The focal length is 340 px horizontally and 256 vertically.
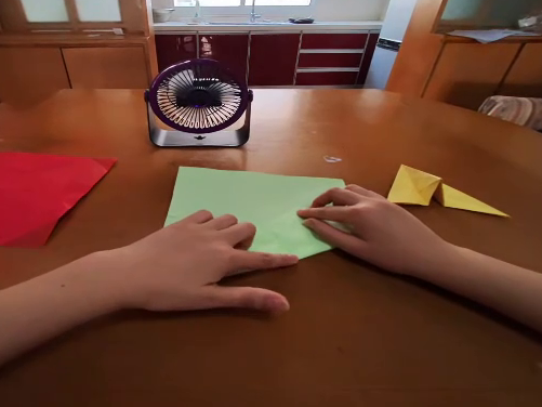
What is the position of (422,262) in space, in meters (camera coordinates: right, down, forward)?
(0.120, 0.060, 0.329)

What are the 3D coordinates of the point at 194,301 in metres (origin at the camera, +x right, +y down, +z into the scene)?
(-0.055, 0.087, 0.253)

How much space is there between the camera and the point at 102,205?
1.233 ft

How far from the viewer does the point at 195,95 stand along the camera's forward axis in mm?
489

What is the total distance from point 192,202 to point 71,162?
0.730 feet

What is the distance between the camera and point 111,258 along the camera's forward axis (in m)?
0.244

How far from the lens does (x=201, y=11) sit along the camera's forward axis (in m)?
2.726

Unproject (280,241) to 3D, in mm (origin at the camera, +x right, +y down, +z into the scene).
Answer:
(6, 47, 361)

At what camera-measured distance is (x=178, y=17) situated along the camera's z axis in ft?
8.762

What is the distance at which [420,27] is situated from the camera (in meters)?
1.779

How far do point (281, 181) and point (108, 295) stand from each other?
0.273 m

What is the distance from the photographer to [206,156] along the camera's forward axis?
511 mm

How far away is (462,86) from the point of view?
183.1 centimetres

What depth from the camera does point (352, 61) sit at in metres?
3.313
